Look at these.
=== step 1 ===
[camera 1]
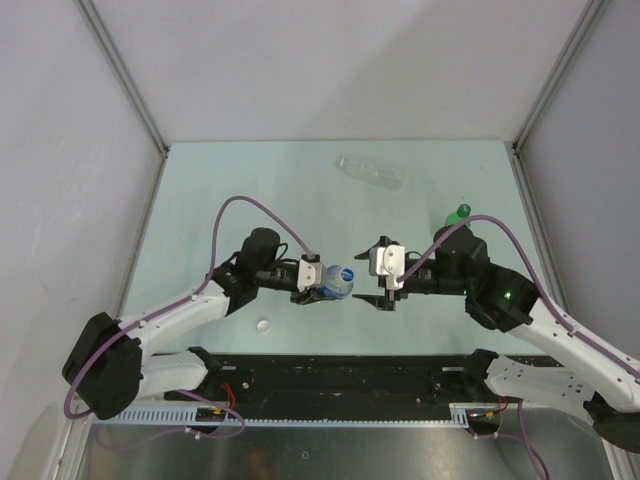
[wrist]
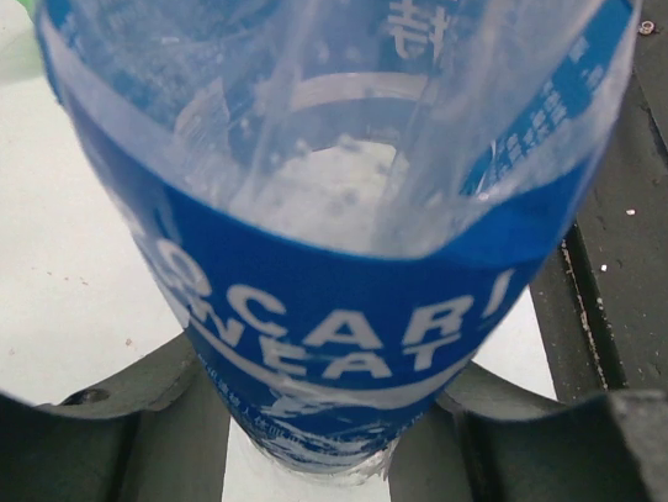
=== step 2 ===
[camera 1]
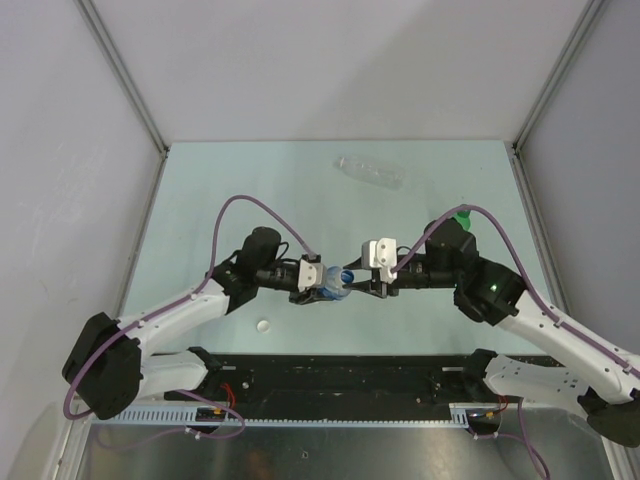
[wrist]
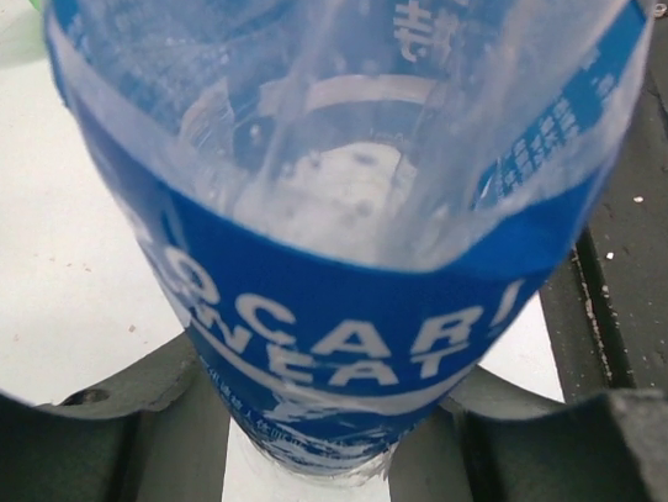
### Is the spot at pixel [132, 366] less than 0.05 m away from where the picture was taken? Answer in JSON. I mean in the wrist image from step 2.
{"result": false}

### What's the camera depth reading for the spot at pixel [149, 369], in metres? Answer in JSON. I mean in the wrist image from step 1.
{"result_m": 0.089}

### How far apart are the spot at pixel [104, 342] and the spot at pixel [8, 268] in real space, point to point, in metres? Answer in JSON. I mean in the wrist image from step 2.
{"result_m": 0.102}

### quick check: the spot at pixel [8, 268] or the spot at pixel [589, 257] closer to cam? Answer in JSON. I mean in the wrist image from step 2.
{"result": "spot at pixel [589, 257]"}

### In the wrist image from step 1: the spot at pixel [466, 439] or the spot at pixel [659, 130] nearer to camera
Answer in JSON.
{"result": "spot at pixel [466, 439]"}

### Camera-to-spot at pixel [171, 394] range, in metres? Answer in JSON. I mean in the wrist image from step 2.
{"result_m": 0.078}

